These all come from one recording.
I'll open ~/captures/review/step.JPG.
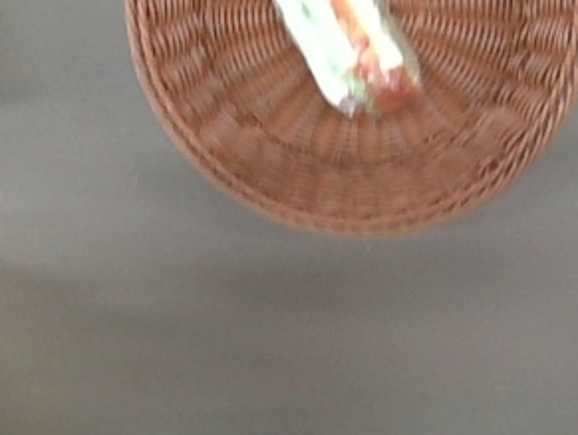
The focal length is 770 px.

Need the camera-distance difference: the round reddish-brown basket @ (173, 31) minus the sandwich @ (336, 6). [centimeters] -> approx. 8.4 cm
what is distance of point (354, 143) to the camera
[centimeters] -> approx. 54.2 cm
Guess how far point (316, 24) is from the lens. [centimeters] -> approx. 43.1 cm
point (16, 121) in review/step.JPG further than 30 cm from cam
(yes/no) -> yes
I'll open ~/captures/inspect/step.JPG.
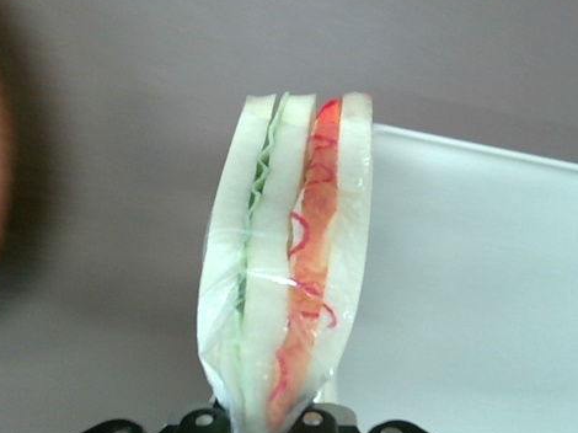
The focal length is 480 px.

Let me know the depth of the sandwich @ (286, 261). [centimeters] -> approx. 13.0 cm
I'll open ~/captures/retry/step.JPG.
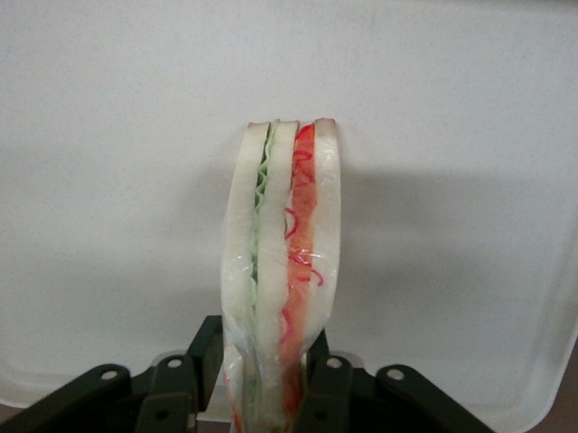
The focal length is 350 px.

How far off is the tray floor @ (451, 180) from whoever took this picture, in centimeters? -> approx. 19.3 cm
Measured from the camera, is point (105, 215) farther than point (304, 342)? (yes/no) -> yes
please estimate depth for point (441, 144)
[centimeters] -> approx. 18.7 cm
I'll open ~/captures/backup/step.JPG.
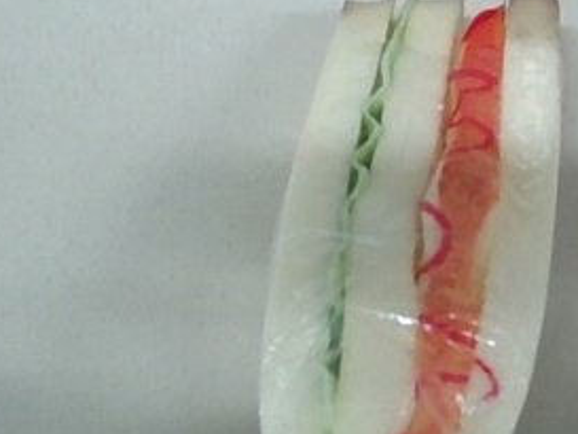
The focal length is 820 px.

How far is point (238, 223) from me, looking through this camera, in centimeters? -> approx. 21.6 cm
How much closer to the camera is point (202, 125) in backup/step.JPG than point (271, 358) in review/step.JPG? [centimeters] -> 39.6 cm
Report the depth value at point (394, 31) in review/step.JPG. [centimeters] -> approx. 43.2 cm
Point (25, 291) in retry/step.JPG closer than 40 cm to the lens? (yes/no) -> yes
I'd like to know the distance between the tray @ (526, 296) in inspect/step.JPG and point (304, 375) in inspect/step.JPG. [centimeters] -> approx. 22.6 cm
